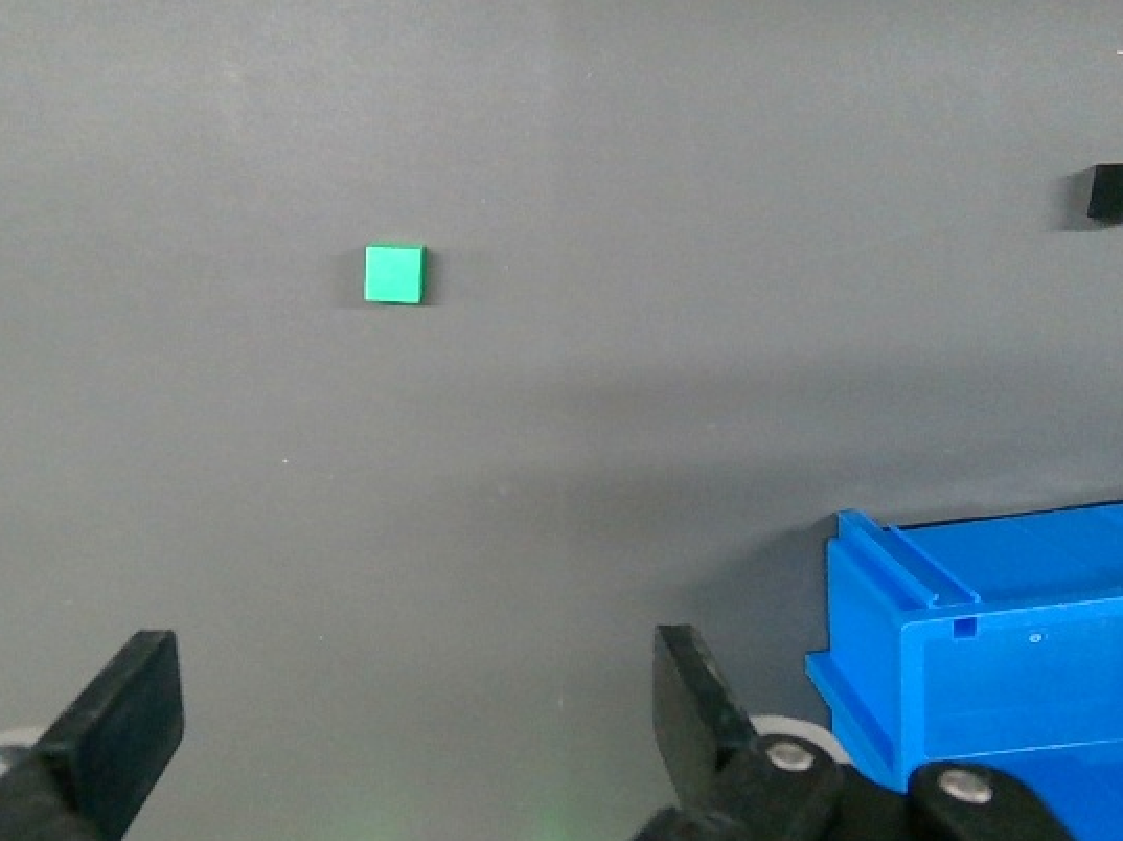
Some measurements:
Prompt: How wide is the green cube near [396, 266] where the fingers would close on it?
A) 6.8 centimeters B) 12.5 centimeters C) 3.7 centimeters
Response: C)

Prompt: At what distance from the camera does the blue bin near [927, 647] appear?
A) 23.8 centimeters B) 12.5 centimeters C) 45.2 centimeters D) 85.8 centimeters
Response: C)

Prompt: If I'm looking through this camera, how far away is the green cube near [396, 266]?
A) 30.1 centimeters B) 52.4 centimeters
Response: B)

